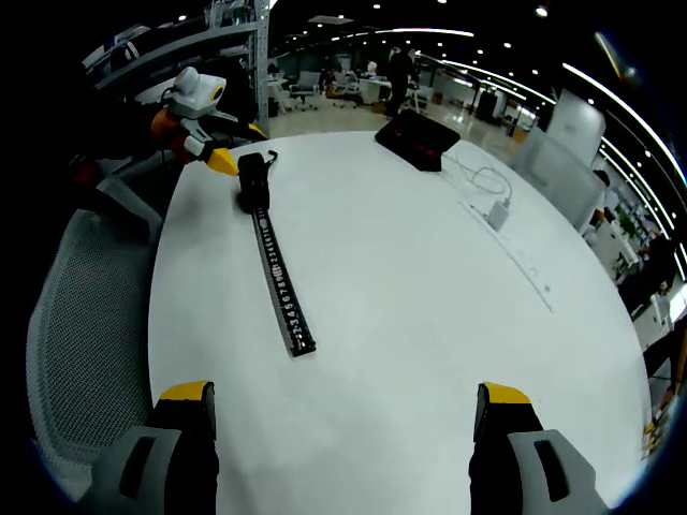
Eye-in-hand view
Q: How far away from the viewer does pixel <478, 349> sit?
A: The camera is 22.7 cm from pixel <478, 349>.
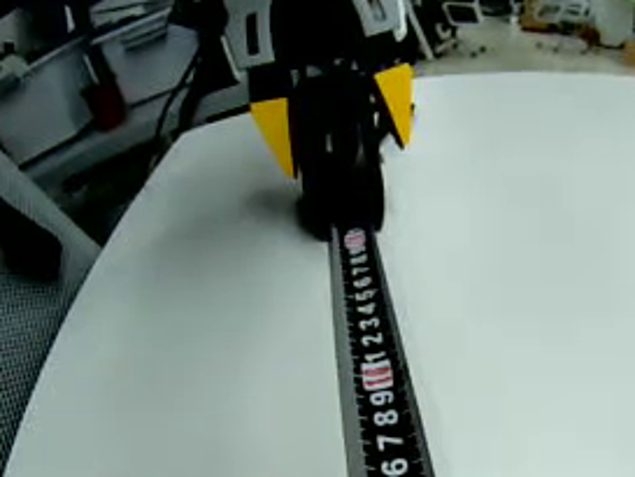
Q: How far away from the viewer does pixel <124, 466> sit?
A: The camera is 18.1 cm from pixel <124, 466>.
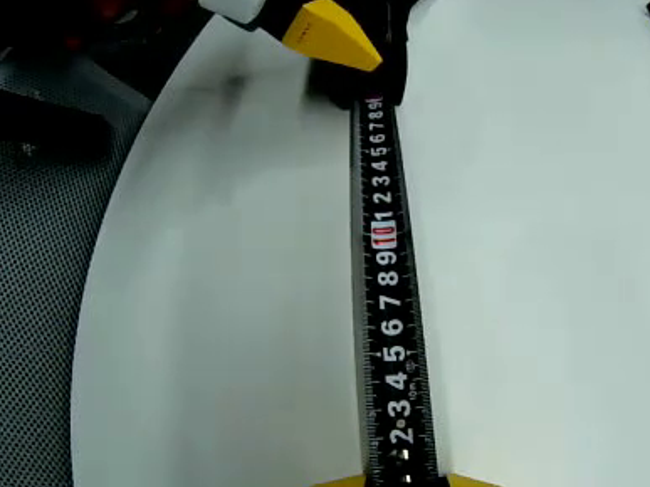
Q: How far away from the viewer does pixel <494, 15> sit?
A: The camera is 23.7 cm from pixel <494, 15>.
